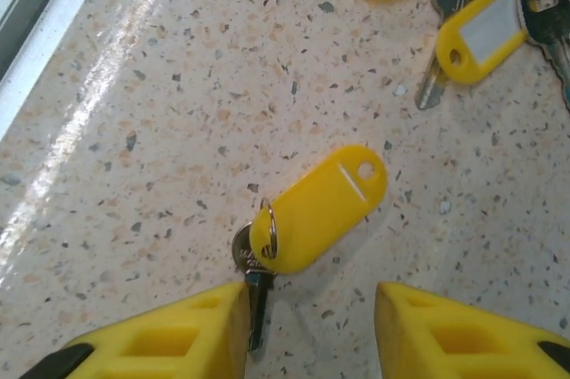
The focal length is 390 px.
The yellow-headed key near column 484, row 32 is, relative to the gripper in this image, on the right.
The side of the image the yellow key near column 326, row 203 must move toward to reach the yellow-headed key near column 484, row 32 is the right.
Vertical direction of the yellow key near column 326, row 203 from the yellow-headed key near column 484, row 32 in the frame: down
